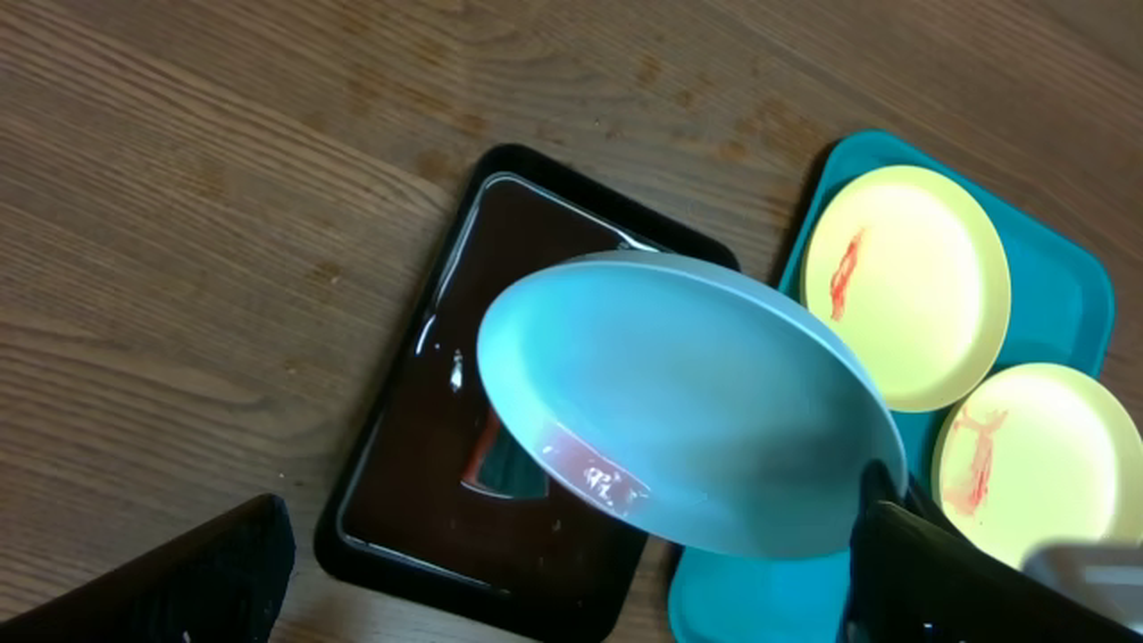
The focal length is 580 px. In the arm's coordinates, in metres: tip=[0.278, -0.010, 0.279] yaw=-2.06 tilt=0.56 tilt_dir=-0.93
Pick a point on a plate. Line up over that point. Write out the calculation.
Plate: at (688, 400)
Going straight down, the gripper lands at: (454, 395)
Gap right in the picture ≈ 0.091 m
Gap up in the picture ≈ 0.008 m
Picture right, in the arm's axes = (cos(yaw), sin(yaw)) = (cos(-2.06), sin(-2.06)) = (-0.470, -0.883)
Picture up, in the arm's axes = (-sin(yaw), cos(yaw)) = (0.883, -0.470)
Move = gap right × picture right + gap up × picture up = 0.091 × (-0.470, -0.883) + 0.008 × (0.883, -0.470) = (-0.036, -0.084) m
Goal = tip + move = (0.278, -0.010) + (-0.036, -0.084) = (0.242, -0.094) m
Distance to move = √((-0.036)² + (-0.084)²) = 0.091 m
Lined up before the move (within 0.02 m)? 0.091 ≥ 0.02, so no
